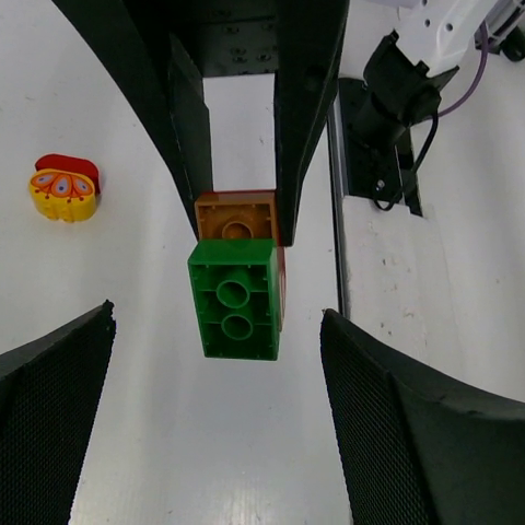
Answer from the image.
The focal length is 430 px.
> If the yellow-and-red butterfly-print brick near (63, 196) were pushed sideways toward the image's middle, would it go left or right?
right
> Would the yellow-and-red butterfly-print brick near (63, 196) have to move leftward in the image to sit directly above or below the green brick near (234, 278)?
no
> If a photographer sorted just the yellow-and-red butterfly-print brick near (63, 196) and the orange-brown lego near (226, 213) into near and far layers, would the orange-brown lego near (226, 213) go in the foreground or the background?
the foreground
